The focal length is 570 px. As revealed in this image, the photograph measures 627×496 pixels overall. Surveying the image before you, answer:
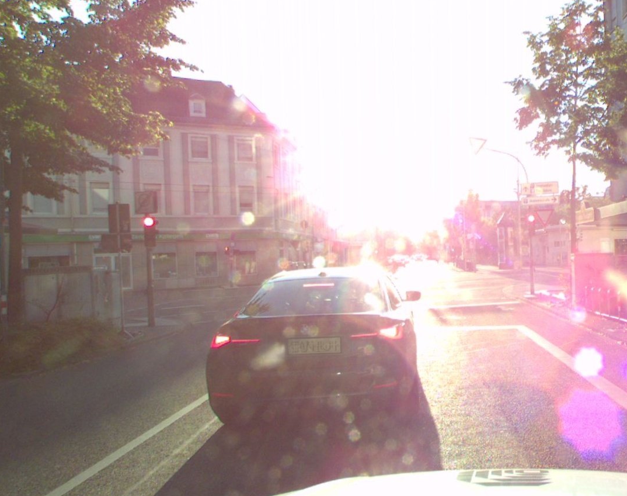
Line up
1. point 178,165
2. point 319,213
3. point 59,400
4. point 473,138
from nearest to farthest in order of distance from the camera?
point 59,400
point 473,138
point 178,165
point 319,213

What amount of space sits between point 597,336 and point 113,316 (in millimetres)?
10648

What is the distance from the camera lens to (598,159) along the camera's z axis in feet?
47.1

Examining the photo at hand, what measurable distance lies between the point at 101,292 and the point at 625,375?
11.6 metres

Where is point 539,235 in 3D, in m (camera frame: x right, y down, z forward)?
(26.48, -1.49, 62.59)

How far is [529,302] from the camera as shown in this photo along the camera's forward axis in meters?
17.5

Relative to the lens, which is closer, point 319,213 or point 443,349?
point 443,349

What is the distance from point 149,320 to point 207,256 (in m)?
28.4

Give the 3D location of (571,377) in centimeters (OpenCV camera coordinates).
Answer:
(314, 159, 637)

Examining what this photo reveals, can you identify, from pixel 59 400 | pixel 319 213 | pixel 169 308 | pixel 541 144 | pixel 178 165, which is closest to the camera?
pixel 59 400

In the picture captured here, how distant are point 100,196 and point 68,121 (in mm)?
32191

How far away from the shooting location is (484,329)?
11410 mm

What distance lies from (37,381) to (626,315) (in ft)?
35.4

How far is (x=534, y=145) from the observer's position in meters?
15.0

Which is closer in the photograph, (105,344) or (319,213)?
(105,344)

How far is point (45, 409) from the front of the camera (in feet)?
25.5

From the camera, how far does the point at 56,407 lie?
7754 mm

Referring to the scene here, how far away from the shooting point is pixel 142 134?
39.1ft

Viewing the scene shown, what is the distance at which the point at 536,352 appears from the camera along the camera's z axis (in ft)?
27.7

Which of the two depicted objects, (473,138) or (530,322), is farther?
(473,138)

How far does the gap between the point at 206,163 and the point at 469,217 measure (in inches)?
1025

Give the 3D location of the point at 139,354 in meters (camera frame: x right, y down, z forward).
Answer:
(-2.93, 1.96, 11.99)

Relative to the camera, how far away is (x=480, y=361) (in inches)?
312
